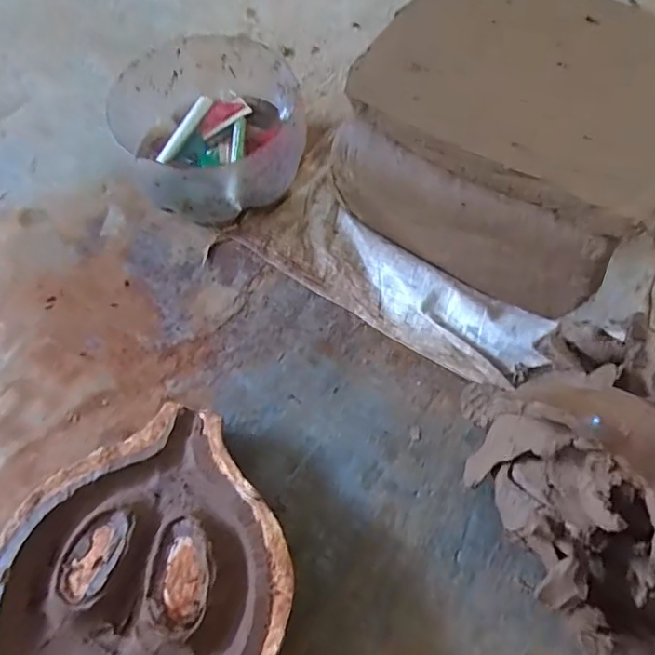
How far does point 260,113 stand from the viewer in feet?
2.50

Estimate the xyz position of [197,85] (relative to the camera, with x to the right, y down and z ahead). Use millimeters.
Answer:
(-184, -343, 735)

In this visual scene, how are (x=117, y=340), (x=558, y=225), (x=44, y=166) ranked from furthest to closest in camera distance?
(x=44, y=166), (x=117, y=340), (x=558, y=225)

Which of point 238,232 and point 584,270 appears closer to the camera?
point 584,270

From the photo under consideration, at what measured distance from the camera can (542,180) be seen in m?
0.45

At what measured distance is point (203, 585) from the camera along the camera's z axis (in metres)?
0.47

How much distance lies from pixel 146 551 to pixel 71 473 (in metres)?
0.11

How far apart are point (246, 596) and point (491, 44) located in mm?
577

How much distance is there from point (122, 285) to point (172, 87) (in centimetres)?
30.0

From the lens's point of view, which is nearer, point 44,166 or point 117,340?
point 117,340

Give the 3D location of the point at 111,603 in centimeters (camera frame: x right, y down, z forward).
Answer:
(-19.6, 25.1, 47.1)

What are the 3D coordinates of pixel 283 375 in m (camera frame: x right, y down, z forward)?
(-0.053, 0.057, 0.616)

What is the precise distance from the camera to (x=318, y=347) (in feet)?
2.06

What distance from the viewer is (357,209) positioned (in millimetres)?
658

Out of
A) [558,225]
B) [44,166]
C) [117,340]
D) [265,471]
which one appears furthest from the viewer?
[44,166]

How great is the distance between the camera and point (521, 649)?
48.3 cm

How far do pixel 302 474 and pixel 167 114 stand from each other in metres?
0.54

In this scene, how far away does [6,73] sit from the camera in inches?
31.81

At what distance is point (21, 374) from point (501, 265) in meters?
0.57

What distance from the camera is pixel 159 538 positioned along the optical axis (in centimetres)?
49.0

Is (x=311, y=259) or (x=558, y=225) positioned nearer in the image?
(x=558, y=225)

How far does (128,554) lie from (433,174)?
472mm

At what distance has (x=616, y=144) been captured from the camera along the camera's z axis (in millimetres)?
449
